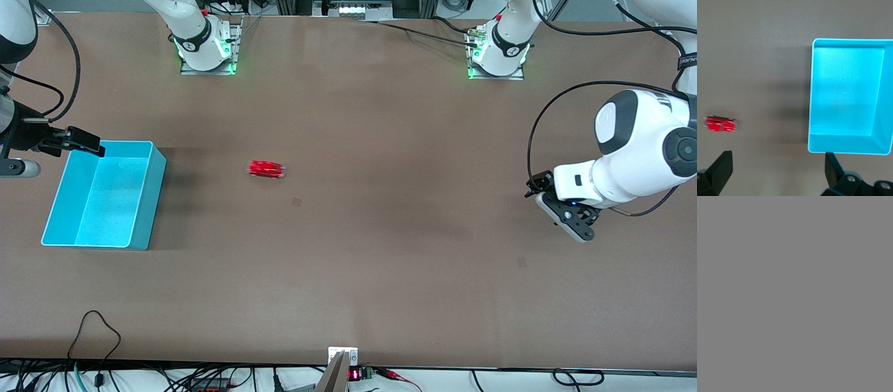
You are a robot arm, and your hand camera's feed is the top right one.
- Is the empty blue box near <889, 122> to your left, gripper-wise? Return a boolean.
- false
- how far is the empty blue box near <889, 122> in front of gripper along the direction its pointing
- approx. 0.278 metres
